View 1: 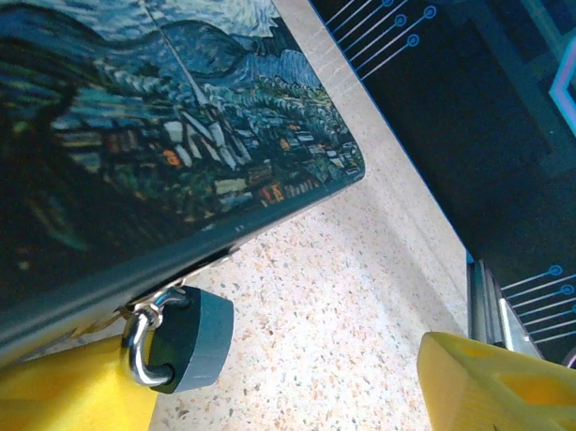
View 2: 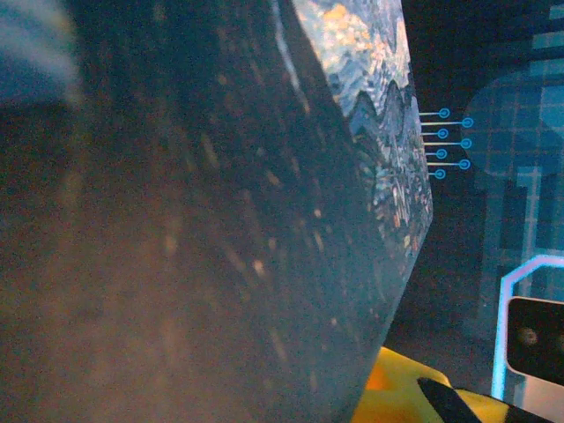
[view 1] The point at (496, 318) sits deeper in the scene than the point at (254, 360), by 36.3 cm.
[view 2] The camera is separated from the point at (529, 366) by 18.2 cm.
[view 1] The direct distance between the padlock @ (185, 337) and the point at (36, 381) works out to 2.9 cm.
